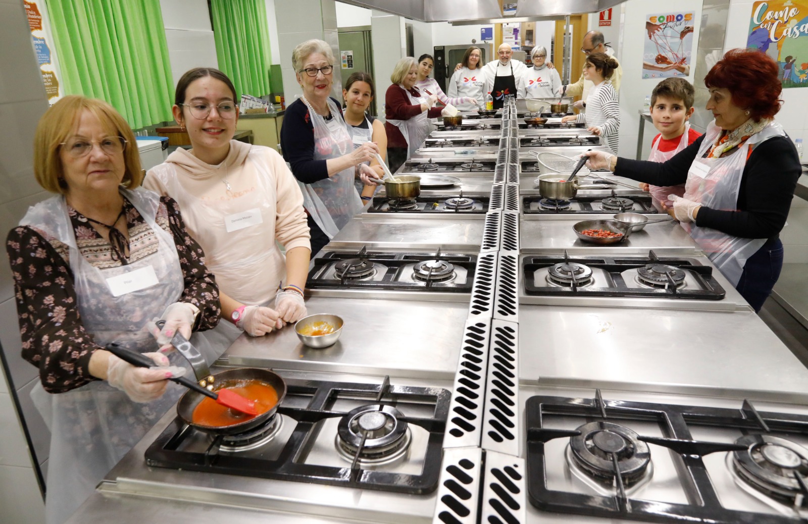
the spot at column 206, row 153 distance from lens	1.75 metres
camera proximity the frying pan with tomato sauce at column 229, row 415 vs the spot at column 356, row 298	the frying pan with tomato sauce at column 229, row 415
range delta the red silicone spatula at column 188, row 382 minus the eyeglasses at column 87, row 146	-0.27 metres
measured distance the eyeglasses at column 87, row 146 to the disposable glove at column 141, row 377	0.55 metres
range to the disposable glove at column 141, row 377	1.21 metres
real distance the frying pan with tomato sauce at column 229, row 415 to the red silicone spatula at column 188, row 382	0.10 metres
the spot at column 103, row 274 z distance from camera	1.46 metres
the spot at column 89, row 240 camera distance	1.46 metres
